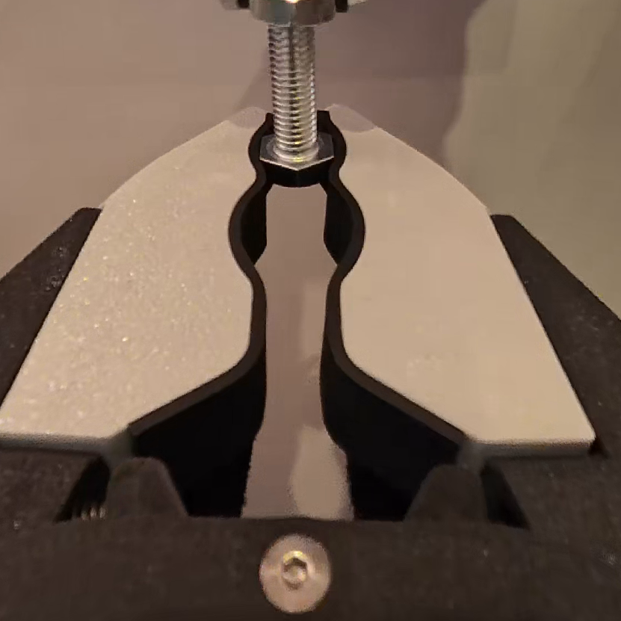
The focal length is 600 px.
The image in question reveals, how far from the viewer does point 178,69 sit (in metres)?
0.286

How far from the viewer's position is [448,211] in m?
0.096

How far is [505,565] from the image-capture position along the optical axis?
58 mm

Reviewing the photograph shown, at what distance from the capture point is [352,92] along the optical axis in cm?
26.3

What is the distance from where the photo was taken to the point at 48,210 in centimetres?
27.6

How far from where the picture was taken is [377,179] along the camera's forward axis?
0.101 meters
